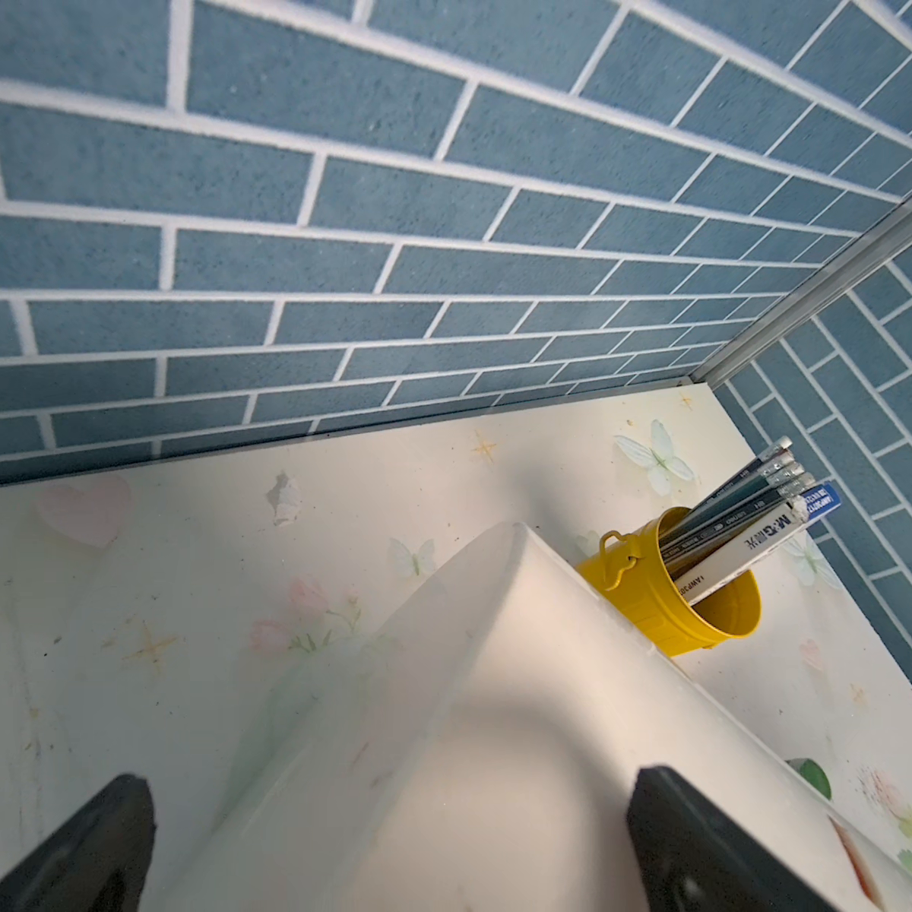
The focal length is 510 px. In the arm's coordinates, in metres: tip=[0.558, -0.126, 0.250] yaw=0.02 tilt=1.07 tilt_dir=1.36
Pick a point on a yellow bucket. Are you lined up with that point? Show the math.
Yellow bucket: pixel (624, 571)
Spot straight below the gripper: (392, 778)
Gap right in the image ≈ 0.251 m
Gap up in the image ≈ 0.143 m
Image right, in the arm's axes = (cos(yaw), sin(yaw)) = (cos(0.02), sin(0.02)) = (1.000, 0.020)
Image up, in the arm's axes = (-sin(yaw), cos(yaw)) = (-0.020, 1.000)
Move = gap right · image right + gap up · image up = 0.251 · (1.000, 0.020) + 0.143 · (-0.020, 1.000) = (0.248, 0.148) m
Goal = tip + move = (0.558, -0.126) + (0.248, 0.148) = (0.806, 0.022) m
Length of the move = √(0.248² + 0.148²) = 0.289 m
Lined up (within 0.02 m)? 0.289 ≥ 0.02, so no
